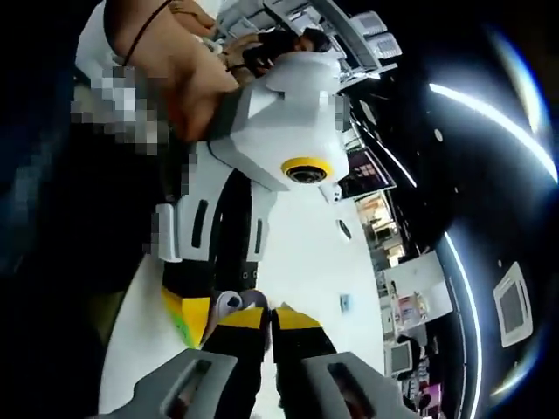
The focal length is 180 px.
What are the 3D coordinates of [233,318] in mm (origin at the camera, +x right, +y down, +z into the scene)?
(-22, 54, 91)

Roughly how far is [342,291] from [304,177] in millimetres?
395

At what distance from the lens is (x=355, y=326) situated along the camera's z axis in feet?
1.34

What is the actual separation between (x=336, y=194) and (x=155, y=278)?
58.3 cm

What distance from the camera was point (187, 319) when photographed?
8.5 centimetres

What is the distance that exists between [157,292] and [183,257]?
0.05 m

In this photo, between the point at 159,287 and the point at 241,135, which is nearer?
the point at 241,135

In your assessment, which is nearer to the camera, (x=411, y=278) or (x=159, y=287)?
(x=159, y=287)

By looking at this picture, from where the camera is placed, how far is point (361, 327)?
442 millimetres

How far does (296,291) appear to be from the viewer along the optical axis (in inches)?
9.63

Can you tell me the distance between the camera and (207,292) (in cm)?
9.8

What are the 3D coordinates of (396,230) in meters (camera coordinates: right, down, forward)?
(3.673, 0.268, 4.601)

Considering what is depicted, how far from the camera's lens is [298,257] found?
0.28 metres

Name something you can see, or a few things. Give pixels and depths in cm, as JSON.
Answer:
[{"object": "pale case", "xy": [235, 302], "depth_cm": 11.3}]

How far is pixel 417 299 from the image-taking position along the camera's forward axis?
257.6 centimetres

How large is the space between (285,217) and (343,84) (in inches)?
75.80

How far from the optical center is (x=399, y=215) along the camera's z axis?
4.60 m

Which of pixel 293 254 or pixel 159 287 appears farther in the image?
pixel 293 254
